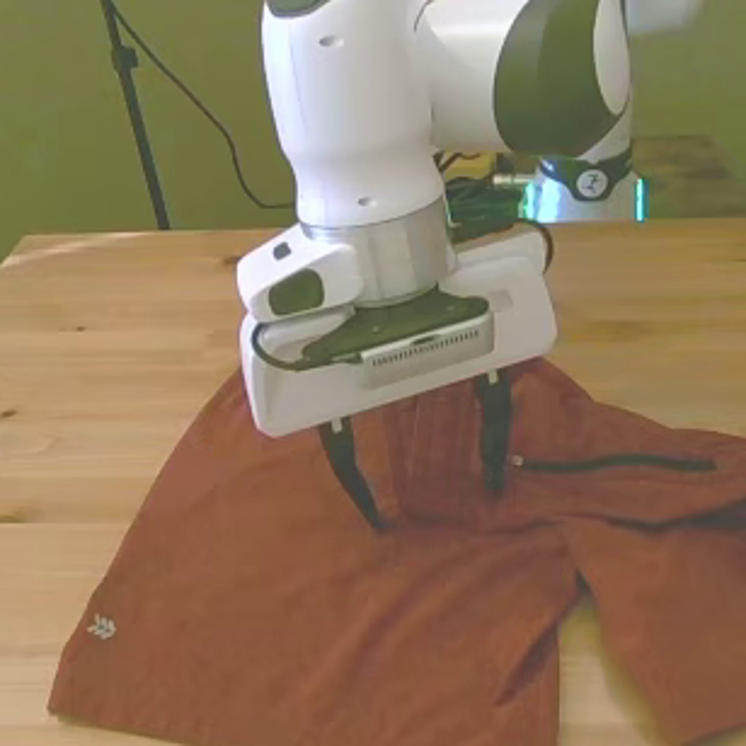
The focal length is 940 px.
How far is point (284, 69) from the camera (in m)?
0.497
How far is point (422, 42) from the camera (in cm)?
55.5
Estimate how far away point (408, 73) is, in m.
0.507
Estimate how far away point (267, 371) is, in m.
0.556
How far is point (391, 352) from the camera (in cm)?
57.9
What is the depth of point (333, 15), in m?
0.482
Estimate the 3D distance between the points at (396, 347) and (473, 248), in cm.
7.8
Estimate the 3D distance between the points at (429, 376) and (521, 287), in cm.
8.1
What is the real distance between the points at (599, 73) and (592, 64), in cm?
0.8
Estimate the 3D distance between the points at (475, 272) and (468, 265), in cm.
0.7
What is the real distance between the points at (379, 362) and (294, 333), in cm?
5.9
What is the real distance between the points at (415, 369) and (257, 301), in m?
0.113
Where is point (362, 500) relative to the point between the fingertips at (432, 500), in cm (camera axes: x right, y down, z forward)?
-4.6, -0.7, -3.1
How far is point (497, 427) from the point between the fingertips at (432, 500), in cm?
7.1
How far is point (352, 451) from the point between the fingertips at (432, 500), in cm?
7.9
